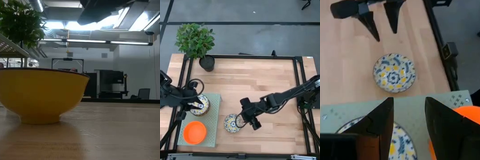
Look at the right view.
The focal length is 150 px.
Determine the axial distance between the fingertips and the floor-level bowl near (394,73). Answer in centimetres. 36.0
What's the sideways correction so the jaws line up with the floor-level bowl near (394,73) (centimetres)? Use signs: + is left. 0.2
